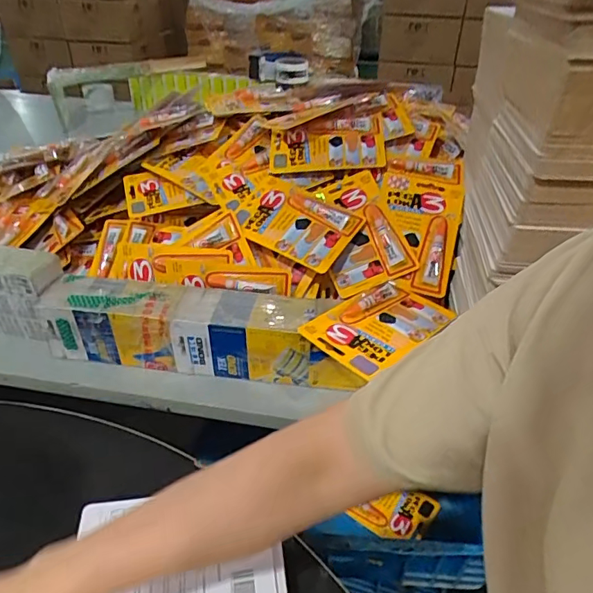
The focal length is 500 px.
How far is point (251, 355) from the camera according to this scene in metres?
0.607

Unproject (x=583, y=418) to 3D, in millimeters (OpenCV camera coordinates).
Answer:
(131, 56, 226)

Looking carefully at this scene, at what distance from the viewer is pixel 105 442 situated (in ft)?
1.820

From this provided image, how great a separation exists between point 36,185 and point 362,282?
63.0 cm

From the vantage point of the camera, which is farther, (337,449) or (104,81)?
(104,81)

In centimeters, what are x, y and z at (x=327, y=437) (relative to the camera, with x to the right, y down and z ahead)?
(2.2, 9.9, 34.7)

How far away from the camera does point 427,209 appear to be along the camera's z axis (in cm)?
69.1

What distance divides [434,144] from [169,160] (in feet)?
1.393

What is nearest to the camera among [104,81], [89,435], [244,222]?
[89,435]

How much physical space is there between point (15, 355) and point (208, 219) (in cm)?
31.4

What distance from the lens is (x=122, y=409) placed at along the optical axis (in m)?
0.633

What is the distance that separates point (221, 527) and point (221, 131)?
0.691 meters

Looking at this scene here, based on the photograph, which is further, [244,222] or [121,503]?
[244,222]

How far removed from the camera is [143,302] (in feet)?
2.013

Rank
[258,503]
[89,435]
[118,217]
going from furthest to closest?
1. [118,217]
2. [89,435]
3. [258,503]

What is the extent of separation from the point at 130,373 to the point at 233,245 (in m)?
0.216

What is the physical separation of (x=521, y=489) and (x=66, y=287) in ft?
1.853

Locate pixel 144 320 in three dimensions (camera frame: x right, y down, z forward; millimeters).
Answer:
(-181, 28, 590)

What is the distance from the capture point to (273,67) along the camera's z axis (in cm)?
160.2

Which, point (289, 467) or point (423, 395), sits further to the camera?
point (289, 467)

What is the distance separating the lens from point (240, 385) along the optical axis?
2.074 feet

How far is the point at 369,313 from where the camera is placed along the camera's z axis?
0.603 meters

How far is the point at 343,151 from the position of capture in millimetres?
744
